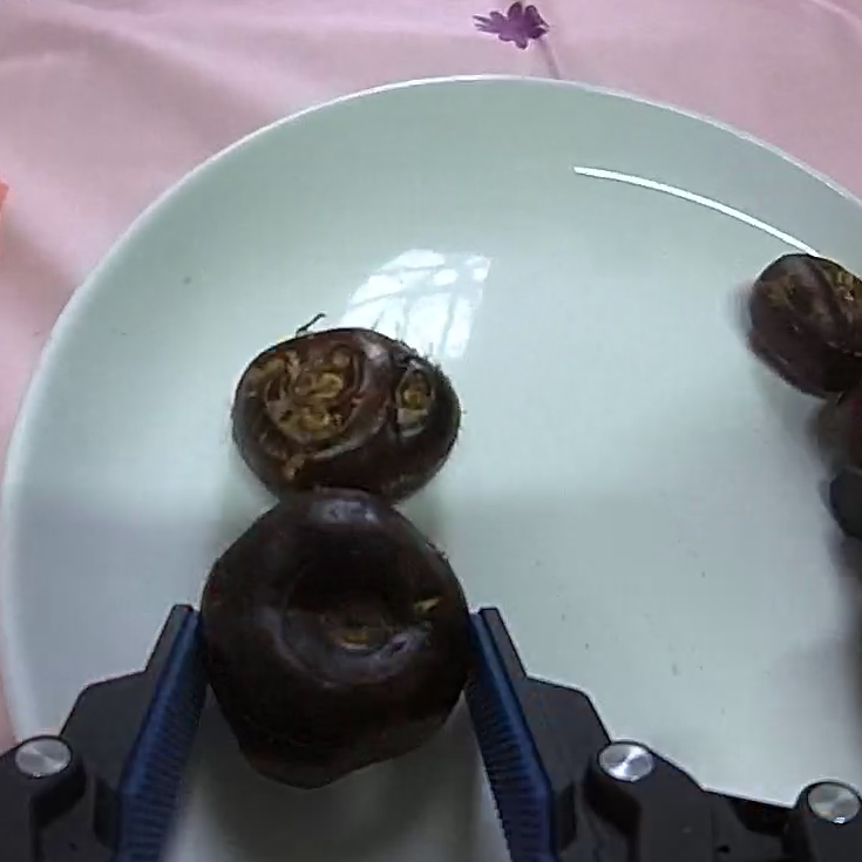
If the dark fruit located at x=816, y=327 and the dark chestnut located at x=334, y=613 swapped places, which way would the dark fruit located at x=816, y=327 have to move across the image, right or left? left
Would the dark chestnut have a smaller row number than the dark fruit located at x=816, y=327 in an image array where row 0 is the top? no
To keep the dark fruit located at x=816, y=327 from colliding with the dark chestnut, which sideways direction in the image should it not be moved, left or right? left
